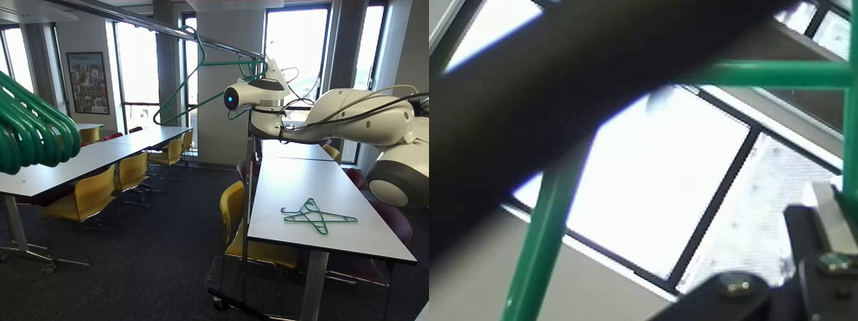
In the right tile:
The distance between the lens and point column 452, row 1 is 11 ft.
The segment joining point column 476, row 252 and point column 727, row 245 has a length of 4 ft.
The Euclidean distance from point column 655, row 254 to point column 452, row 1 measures 5 ft.
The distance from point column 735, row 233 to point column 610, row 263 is 2 ft.
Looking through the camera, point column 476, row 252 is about 11 ft away.
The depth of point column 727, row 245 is 12 ft.
